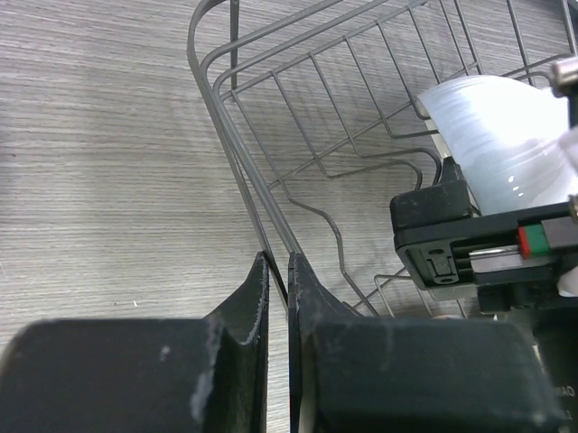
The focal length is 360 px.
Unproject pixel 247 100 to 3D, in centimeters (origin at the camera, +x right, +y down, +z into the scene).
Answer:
(-2.9, -8.1, 24.2)

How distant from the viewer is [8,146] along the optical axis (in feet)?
0.662

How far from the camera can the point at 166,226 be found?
9.24 inches

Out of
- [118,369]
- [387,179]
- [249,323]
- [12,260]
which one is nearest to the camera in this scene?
[118,369]

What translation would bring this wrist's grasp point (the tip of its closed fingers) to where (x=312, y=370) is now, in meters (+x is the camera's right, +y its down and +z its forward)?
(0.006, 0.001, -0.105)

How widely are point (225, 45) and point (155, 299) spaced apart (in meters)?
0.174

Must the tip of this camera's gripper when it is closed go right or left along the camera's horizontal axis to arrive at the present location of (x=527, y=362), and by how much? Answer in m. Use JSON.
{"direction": "right", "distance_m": 0.025}

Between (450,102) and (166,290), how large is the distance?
0.204 m

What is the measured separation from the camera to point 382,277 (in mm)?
292

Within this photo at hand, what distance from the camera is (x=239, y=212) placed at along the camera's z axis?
0.820 feet

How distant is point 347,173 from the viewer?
27.5 centimetres

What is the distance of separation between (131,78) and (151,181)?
0.065m

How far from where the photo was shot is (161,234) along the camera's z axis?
234 mm

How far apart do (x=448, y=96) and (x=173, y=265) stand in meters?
0.194

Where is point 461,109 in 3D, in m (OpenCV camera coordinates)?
(0.084, -0.053, 0.172)

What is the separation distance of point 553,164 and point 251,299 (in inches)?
5.68

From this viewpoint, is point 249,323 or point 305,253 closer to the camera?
point 249,323

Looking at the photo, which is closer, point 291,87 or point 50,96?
point 50,96

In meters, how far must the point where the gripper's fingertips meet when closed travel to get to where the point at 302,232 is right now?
0.118

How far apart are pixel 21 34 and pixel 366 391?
262 millimetres

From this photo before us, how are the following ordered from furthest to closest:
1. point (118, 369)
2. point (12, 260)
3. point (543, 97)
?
point (12, 260) → point (543, 97) → point (118, 369)

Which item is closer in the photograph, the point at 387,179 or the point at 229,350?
the point at 229,350

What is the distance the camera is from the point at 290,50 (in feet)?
0.809

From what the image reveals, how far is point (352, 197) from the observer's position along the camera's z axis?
0.279 meters

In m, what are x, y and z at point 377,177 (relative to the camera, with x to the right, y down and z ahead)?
(0.071, -0.033, 0.286)

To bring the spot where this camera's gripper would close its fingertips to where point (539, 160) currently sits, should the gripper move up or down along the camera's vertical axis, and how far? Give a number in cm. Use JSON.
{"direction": "up", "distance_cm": 4.4}

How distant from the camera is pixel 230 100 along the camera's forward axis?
238mm
